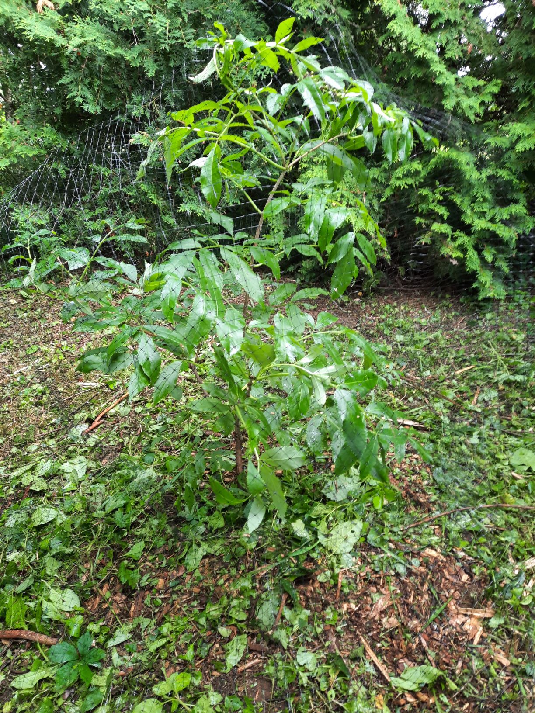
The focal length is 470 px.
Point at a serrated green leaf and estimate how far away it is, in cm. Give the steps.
Location: (211, 179)
Edges: (211, 150), (213, 207)
Size in pixels = √((213 − 211)² + (207 − 150)²) = 57 px
Actual size ≈ 12.1 cm
Distance from the camera = focal length × actual size / size in pixels = 470 × 12.1 / 57 = 99.8 cm
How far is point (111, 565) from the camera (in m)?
1.43
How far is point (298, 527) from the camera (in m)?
1.43
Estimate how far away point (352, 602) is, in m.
1.31
